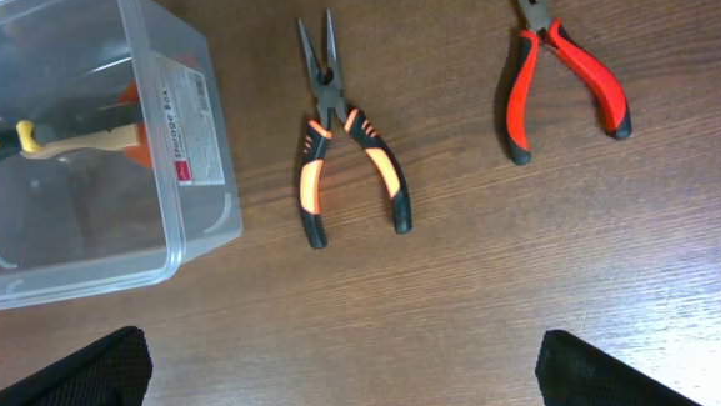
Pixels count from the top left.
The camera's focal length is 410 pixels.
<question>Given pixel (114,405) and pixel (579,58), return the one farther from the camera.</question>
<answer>Pixel (579,58) is farther.</answer>
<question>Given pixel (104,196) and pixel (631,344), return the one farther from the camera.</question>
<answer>Pixel (104,196) is farther.</answer>
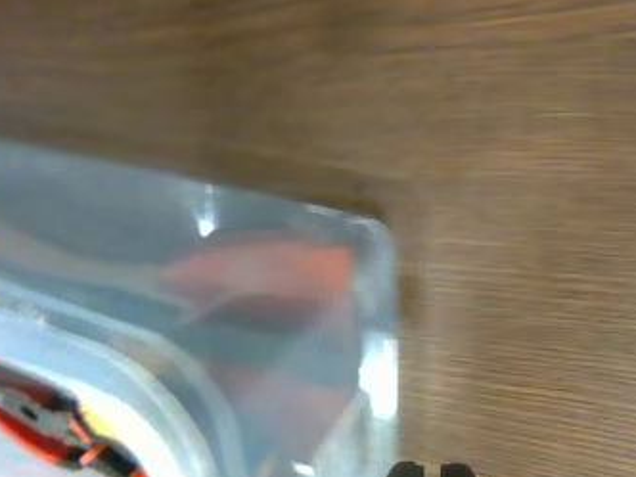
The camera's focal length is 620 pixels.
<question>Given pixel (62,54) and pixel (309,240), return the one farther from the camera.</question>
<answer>Pixel (62,54) is farther.</answer>
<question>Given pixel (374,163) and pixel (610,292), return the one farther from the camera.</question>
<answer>Pixel (374,163) is farther.</answer>
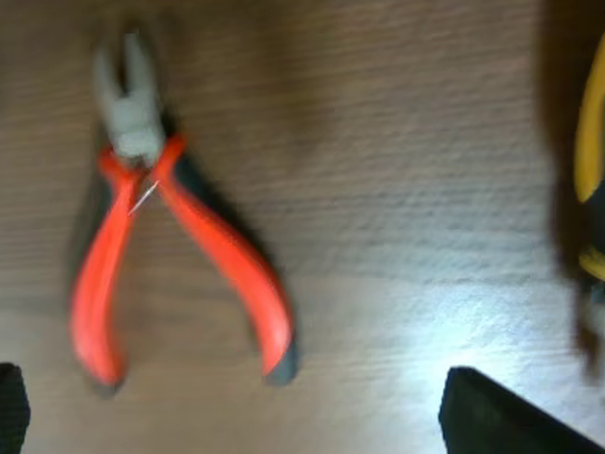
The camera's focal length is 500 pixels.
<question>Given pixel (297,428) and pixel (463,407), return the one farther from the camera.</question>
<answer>Pixel (297,428) is farther.</answer>
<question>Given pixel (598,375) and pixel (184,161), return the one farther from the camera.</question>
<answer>Pixel (598,375) is farther.</answer>
